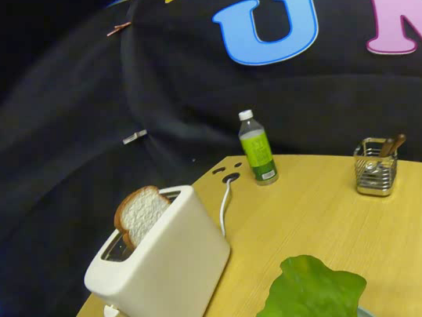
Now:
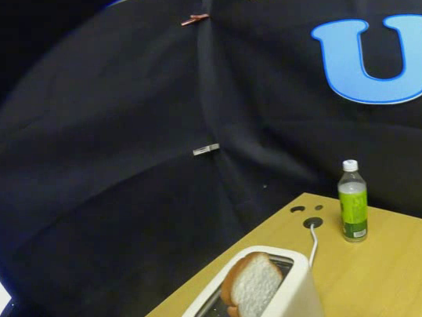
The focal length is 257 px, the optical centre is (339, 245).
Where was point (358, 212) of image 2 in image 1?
[261, 154]
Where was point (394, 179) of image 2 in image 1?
[301, 125]
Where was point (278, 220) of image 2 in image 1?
[201, 182]
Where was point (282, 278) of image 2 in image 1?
[170, 205]
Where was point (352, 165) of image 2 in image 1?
[247, 113]
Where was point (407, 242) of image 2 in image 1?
[315, 177]
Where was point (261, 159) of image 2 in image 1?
[183, 135]
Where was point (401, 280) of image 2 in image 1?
[306, 209]
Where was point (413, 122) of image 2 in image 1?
[310, 72]
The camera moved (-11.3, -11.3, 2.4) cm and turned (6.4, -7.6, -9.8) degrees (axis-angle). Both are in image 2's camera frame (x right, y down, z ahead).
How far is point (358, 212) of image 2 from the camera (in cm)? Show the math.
Match in image 1: (261, 154)
Lens distortion: too large to triangulate
Depth by eye ~ 56.8 cm
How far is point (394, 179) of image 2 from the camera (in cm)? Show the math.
Match in image 1: (301, 125)
Lens distortion: too large to triangulate
Depth by eye ~ 68.4 cm
